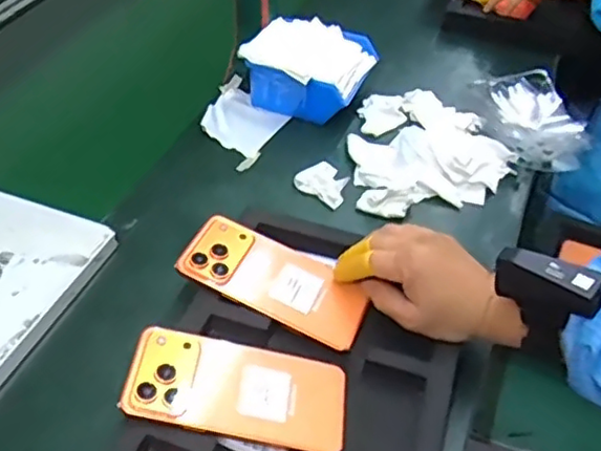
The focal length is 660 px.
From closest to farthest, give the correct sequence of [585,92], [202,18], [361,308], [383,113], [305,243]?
[361,308]
[305,243]
[383,113]
[585,92]
[202,18]

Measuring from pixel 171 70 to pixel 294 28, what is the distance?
39.21 inches

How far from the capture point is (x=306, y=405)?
50.4 cm

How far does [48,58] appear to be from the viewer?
5.698 ft

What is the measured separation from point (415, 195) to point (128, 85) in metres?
1.319

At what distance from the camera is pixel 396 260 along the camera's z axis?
530 millimetres

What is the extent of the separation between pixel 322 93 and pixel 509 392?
395 mm

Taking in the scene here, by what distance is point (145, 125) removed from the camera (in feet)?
6.113

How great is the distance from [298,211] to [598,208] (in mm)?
646

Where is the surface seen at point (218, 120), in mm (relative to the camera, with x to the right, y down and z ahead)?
(-98, -127, 785)

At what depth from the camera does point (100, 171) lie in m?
1.962

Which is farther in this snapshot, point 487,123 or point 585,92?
point 585,92

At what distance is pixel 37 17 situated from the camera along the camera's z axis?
165.3cm

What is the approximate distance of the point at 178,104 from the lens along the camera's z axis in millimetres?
1805

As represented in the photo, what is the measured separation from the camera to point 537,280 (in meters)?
0.462

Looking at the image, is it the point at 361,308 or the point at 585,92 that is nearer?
the point at 361,308

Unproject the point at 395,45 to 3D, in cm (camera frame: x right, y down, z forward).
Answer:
(14.1, -26.7, 97.7)

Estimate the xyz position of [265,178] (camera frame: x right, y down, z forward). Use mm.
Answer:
(-38, -51, 719)

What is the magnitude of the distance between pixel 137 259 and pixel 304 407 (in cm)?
23.9

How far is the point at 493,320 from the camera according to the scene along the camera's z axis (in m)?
0.498

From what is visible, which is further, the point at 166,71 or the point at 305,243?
the point at 166,71

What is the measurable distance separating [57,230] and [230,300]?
0.645 feet

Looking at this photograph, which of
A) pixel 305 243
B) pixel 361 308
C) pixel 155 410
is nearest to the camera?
pixel 155 410
